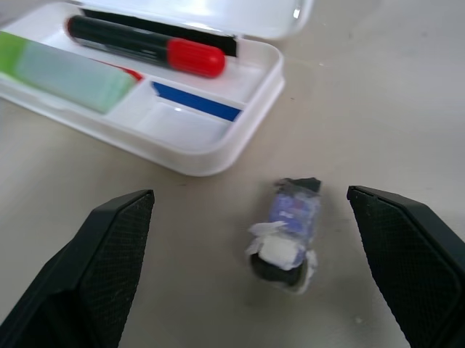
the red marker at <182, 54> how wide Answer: 18mm
